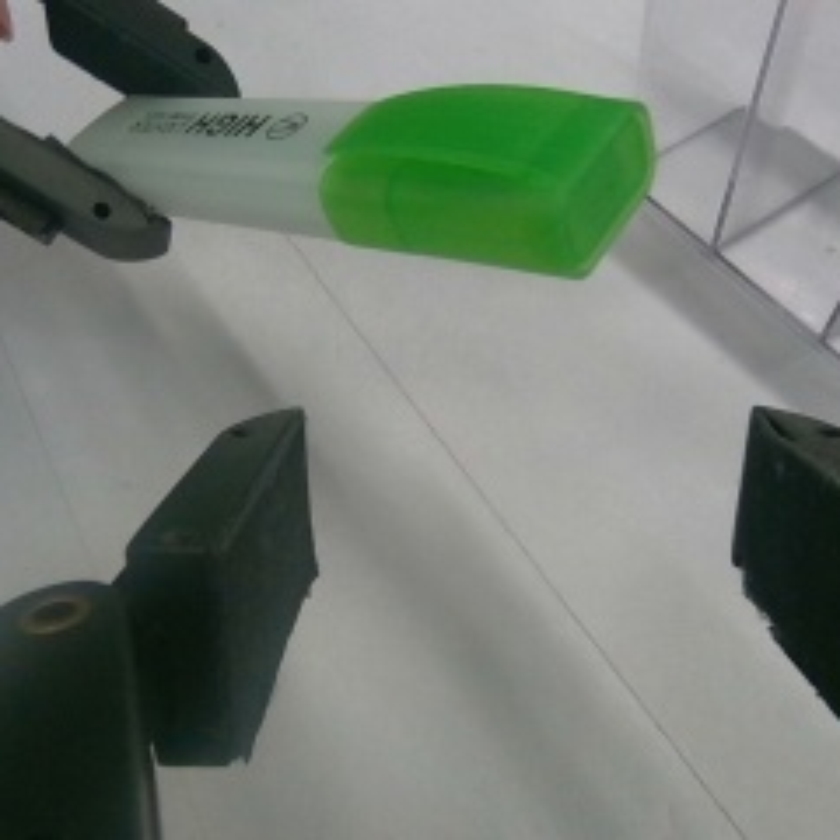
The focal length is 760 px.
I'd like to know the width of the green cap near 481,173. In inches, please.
0.9 inches

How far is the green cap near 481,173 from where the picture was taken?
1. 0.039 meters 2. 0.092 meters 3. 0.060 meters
2

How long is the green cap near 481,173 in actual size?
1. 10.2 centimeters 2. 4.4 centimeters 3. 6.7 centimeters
2

